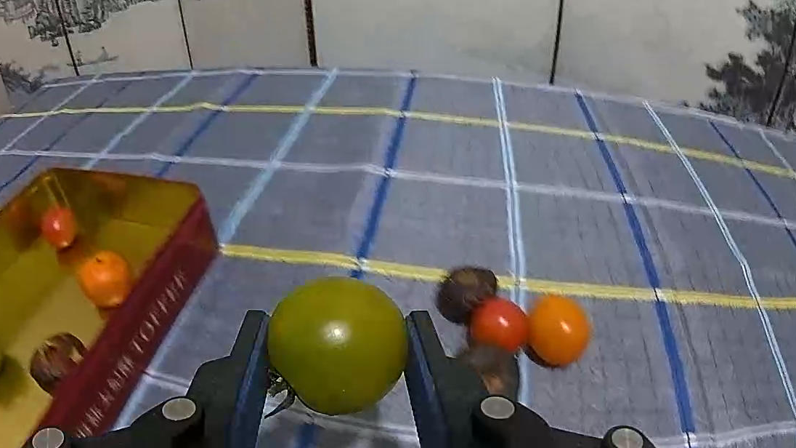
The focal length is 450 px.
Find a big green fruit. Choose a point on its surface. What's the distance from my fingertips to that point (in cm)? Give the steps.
Where the fingertips would meet: at (341, 332), depth ≈ 12.9 cm
Big green fruit: at (338, 343), depth ≈ 9.8 cm
Ahead = object depth - fingertip depth = 9.8 - 12.9 = -3.1 cm
Right of the fingertips ≈ -0.1 cm
Down from the fingertips ≈ -0.6 cm
Distance = √(ahead² + right² + down²) = √((-3.1)² + (-0.1)² + (-0.6)²) = 3.2 cm
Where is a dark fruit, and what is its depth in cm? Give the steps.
Pixel: (467, 287)
Opposite edges: (441, 315), (486, 269)
Span in the image = √((486 - 441)² + (315 - 269)²) = 64 px
Actual span ≈ 3.7 cm
Depth = focal length · actual span / span in the image = 450 · 3.7 / 64 = 26.0 cm
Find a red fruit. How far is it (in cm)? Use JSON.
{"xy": [499, 324], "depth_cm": 21.4}
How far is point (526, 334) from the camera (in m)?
0.22
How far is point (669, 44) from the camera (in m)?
0.62
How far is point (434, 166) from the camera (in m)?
0.38
